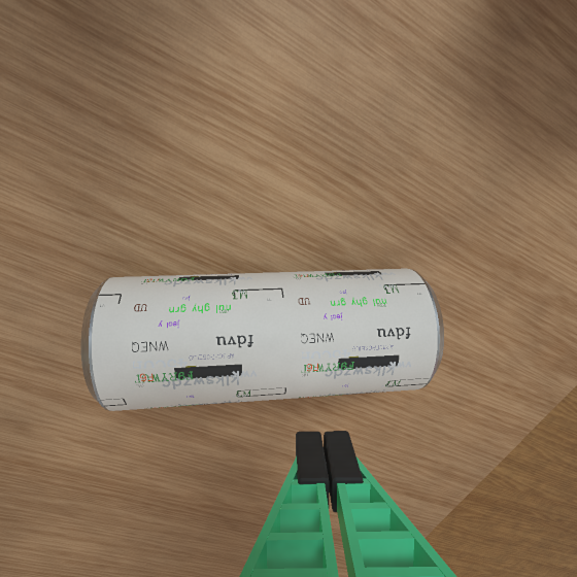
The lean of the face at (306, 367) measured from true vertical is 85°.
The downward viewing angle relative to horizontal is 63°.
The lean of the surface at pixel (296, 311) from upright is 40°.
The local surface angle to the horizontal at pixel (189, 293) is 73°.
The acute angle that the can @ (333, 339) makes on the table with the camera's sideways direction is 1°.
